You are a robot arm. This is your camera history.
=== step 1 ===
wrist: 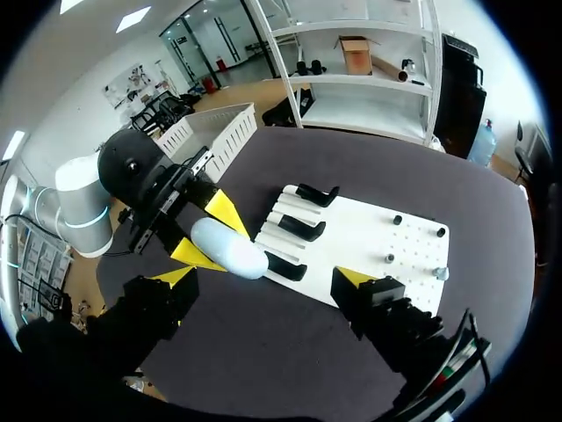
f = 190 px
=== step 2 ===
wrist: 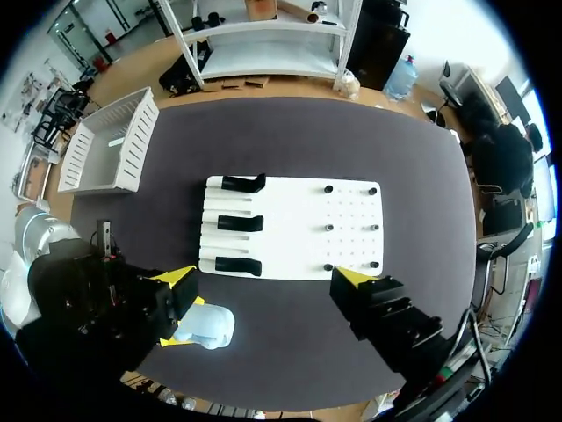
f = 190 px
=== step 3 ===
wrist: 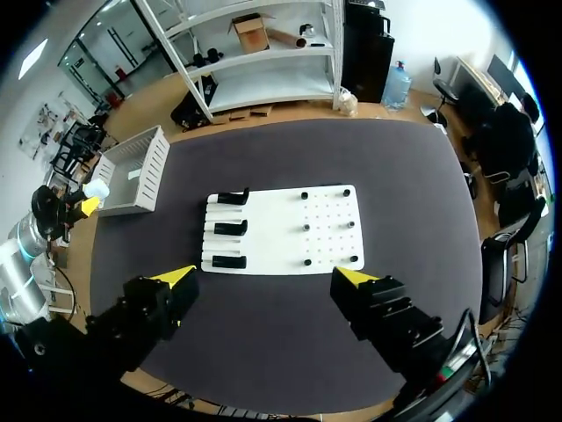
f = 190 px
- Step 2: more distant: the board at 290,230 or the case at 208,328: the board
